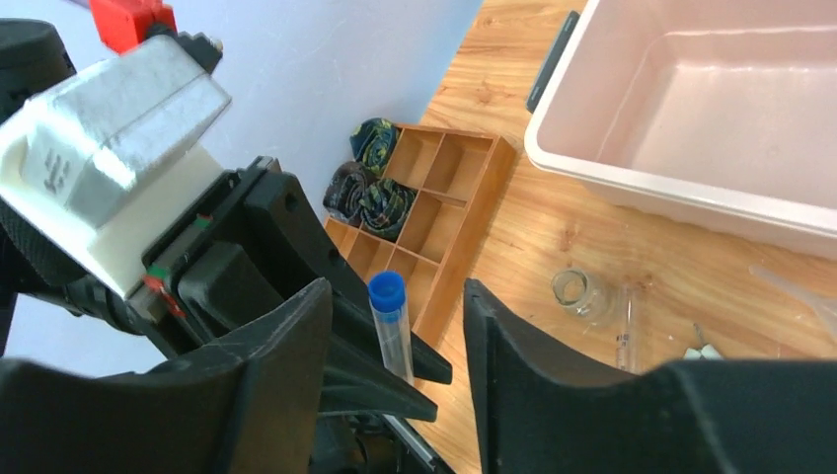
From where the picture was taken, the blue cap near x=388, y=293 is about 14.5 cm away.
